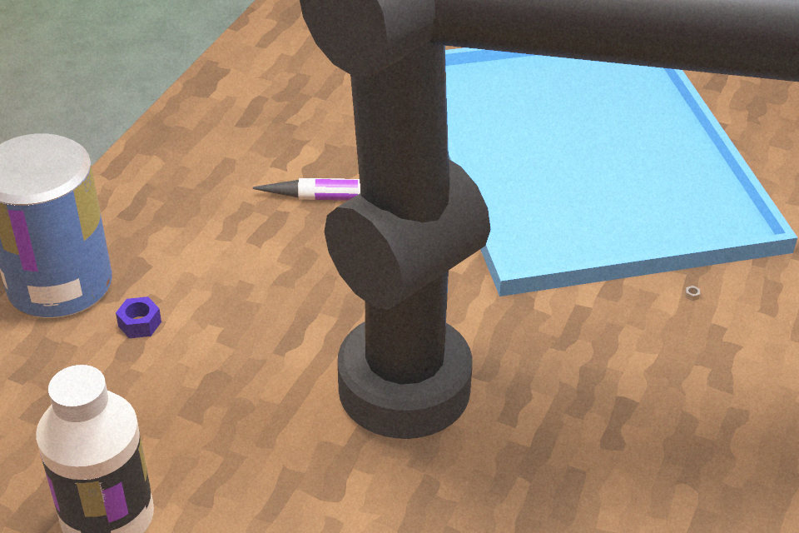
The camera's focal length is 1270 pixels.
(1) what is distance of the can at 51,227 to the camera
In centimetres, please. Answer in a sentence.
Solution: The distance between the lens and the can at 51,227 is 82.4 cm.
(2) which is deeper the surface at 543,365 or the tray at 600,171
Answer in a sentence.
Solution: As for the surface at 543,365 and the tray at 600,171, the farther away is the tray at 600,171.
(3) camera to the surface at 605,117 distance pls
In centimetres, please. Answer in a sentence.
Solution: The surface at 605,117 has a depth from the camera of 106.0 cm.
